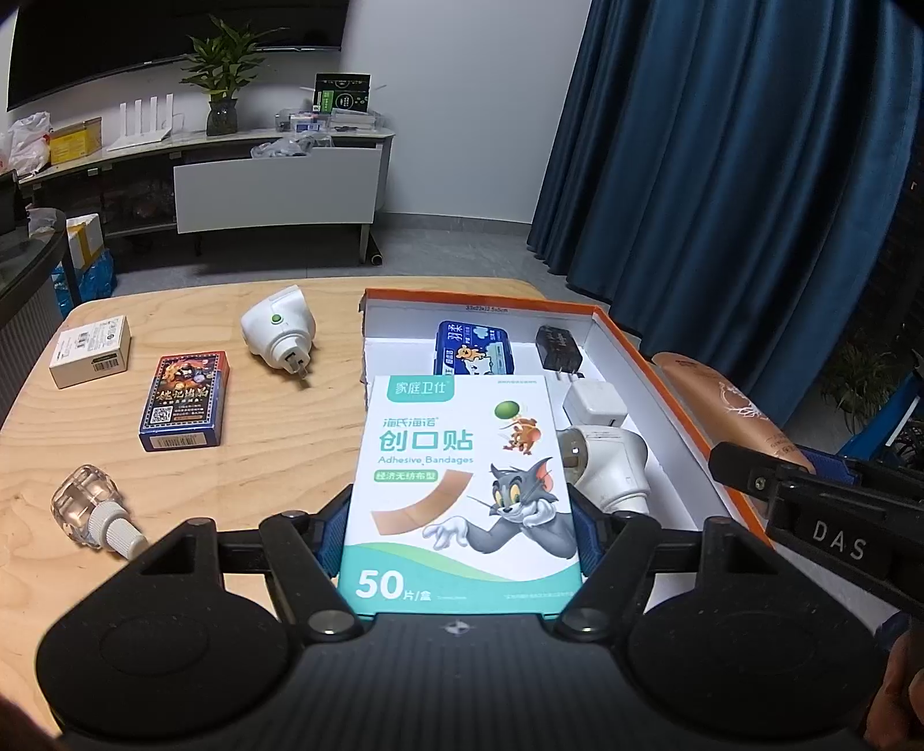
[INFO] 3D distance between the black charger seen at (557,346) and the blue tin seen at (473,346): 3.7 in.
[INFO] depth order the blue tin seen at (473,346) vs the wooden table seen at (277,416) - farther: The blue tin.
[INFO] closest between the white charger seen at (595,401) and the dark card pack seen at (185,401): The dark card pack.
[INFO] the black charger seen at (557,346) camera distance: 15.2 in.
